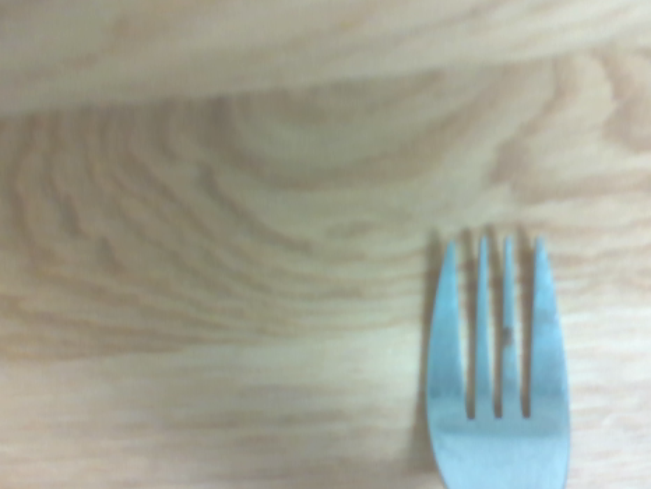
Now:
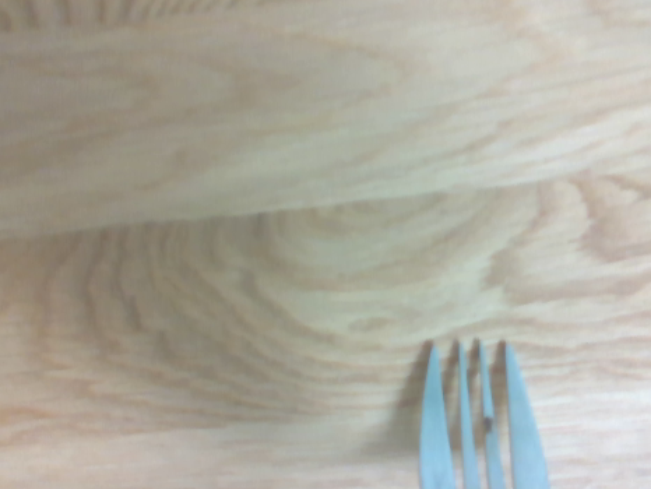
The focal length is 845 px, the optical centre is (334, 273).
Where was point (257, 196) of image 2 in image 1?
[217, 76]
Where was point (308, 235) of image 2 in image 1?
[278, 123]
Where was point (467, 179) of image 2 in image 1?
[468, 55]
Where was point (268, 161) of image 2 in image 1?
[230, 34]
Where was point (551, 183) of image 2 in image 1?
[569, 57]
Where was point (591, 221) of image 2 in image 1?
[616, 103]
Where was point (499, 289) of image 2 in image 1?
[506, 187]
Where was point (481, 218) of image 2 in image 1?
[485, 102]
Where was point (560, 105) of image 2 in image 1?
out of view
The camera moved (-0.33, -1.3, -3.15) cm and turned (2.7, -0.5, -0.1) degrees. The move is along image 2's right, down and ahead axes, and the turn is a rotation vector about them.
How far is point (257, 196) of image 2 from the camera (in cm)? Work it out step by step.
Match in image 1: (217, 76)
Lens distortion: small
Corrected for the turn = (217, 76) rotated by (-2.7, 0.5, 0.1) degrees = (226, 118)
Disparity in y = 118 - 196 = -78 px
Pixels from centre = 118 - 273 = -155 px
Depth = (focal length × move down - pixels from centre × move ahead) / disparity = (845 × (-1.3) - (-155) × (-3.15)) / (-78) = (-1098.5 - 488.25) / (-78) = -1586.75 / (-78) = 20.3 cm
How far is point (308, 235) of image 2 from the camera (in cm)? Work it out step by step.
Match in image 1: (278, 123)
Lens distortion: small
Corrected for the turn = (278, 123) rotated by (-2.7, 0.5, 0.1) degrees = (286, 164)
Disparity in y = 164 - 235 = -71 px
Pixels from centre = 164 - 273 = -109 px
Depth = (focal length × move down - pixels from centre × move ahead) / disparity = (845 × (-1.3) - (-109) × (-3.15)) / (-71) = (-1098.5 - 343.35) / (-71) = -1441.85 / (-71) = 20.3 cm
